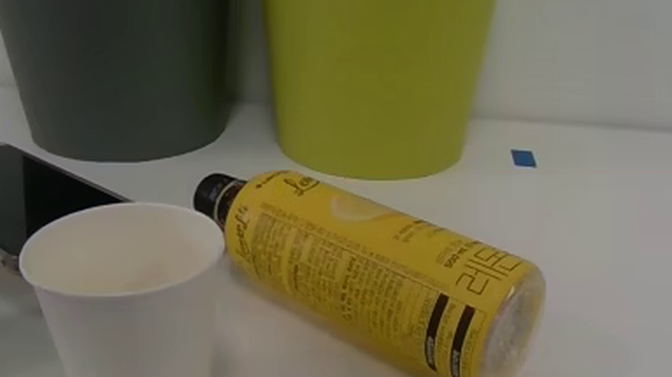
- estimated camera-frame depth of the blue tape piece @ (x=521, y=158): 594 millimeters
